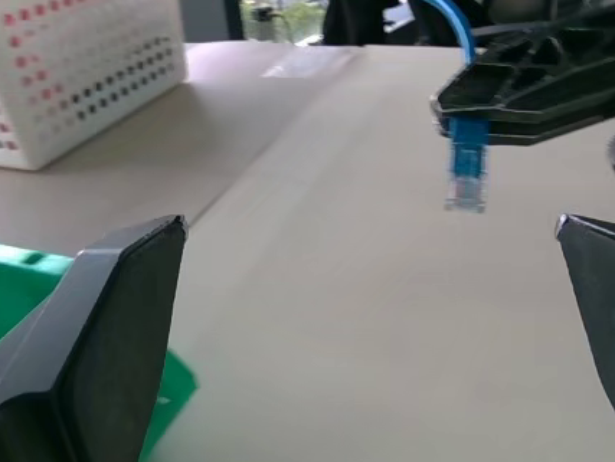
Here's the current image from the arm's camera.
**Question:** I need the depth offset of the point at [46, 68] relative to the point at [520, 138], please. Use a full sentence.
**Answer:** How much farther the point at [46, 68] is than the point at [520, 138] from the camera: 10.7 inches.

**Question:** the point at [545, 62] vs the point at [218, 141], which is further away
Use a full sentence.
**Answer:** Given the point at [545, 62] and the point at [218, 141], the farther one from the lens is the point at [218, 141].

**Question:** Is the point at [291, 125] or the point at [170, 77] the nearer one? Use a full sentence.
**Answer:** Between the point at [291, 125] and the point at [170, 77], the one closer to the camera is the point at [291, 125].

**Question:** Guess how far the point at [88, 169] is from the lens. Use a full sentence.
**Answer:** Along the camera's viewing axis, the point at [88, 169] is 17.4 inches out.

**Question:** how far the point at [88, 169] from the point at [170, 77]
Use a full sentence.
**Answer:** Measured in 3D, the distance from the point at [88, 169] to the point at [170, 77] is 6.6 inches.

